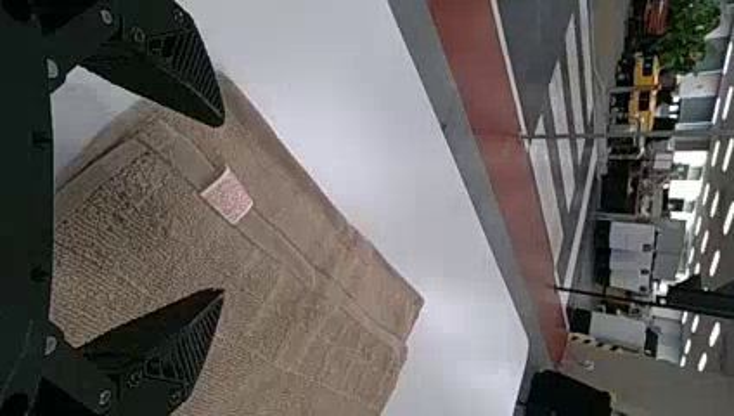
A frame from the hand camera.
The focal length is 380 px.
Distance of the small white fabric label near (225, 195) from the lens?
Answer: About 22.0 cm.
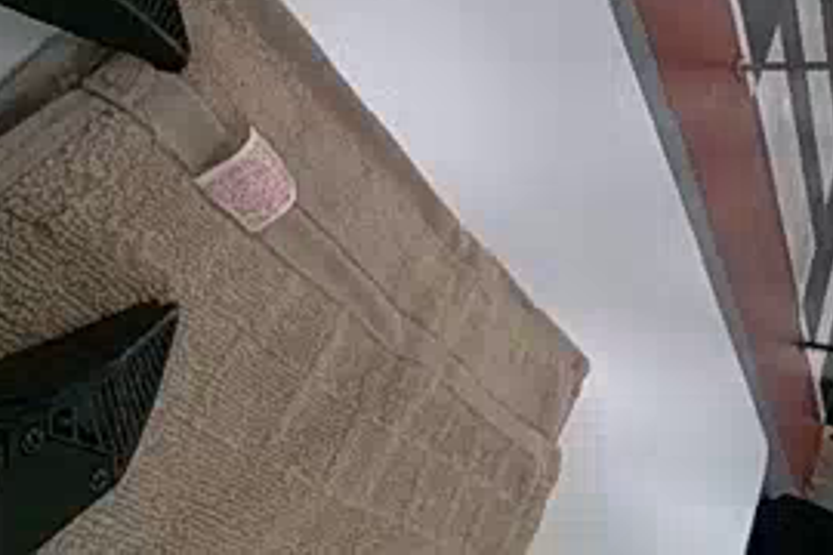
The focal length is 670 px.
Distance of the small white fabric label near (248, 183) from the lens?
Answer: About 20.7 cm.
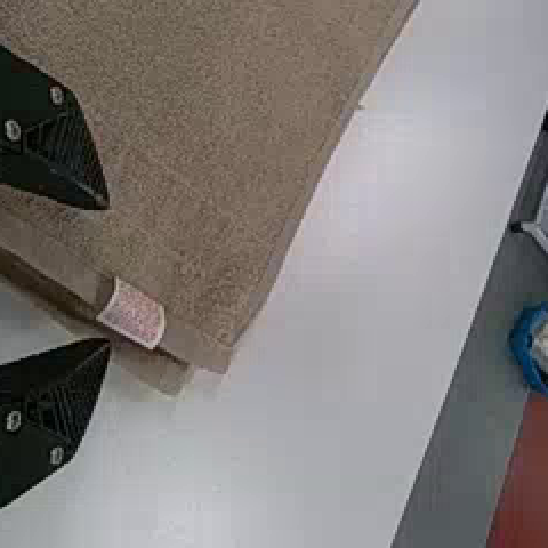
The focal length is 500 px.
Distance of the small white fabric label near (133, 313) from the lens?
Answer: About 20.3 cm.
